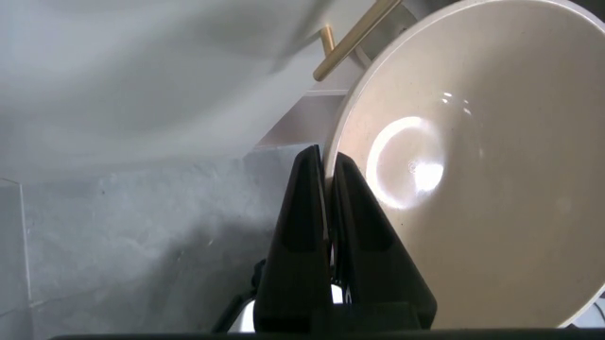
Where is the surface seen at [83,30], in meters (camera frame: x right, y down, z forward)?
(-0.123, -0.079, 0.169)

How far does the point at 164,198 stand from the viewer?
731mm

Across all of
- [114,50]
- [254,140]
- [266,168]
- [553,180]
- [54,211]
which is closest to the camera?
[553,180]

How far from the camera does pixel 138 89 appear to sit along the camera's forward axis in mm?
252

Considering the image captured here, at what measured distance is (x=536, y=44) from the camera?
0.12 m

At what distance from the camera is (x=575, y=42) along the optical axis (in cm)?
11.5

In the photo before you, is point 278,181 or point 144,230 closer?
point 144,230

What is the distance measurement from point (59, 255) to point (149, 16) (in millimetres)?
679

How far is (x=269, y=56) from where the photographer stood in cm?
24.5

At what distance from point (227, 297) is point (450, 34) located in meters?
0.78

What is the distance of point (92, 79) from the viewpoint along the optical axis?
221mm

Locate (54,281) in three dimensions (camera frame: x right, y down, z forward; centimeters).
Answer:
(-51.5, 22.8, 62.0)

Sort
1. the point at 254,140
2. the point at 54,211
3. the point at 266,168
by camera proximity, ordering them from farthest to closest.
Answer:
the point at 266,168
the point at 54,211
the point at 254,140

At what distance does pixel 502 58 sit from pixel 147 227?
2.467ft

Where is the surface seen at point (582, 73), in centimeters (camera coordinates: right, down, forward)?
(11.3, -4.0, 12.2)

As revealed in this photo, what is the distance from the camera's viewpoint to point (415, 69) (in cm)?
12.3

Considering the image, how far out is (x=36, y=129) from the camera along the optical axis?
0.29 meters

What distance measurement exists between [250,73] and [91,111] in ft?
0.49

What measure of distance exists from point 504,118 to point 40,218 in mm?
814

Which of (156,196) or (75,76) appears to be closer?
(75,76)

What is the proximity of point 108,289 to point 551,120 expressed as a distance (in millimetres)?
799

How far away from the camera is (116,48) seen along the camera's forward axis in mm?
192

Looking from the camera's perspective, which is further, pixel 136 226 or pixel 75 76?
pixel 136 226
